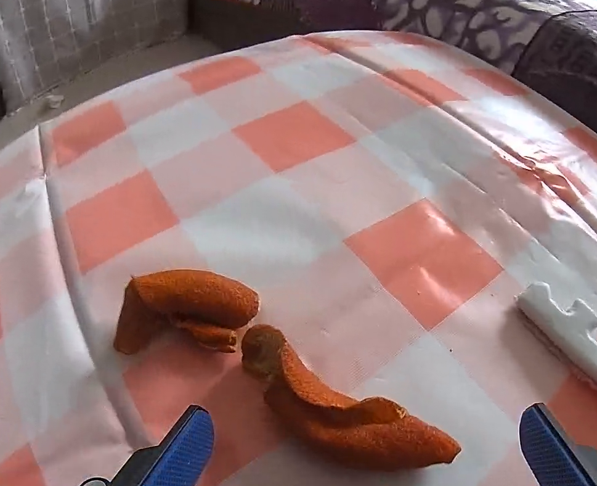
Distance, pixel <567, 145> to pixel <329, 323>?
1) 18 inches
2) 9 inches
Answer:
2
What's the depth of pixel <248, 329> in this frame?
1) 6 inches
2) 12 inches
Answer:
1
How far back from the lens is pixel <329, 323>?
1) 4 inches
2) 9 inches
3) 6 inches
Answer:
3
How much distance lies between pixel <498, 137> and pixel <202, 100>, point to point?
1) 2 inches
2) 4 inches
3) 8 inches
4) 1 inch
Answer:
3
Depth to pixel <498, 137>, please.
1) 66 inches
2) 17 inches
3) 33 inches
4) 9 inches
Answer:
4
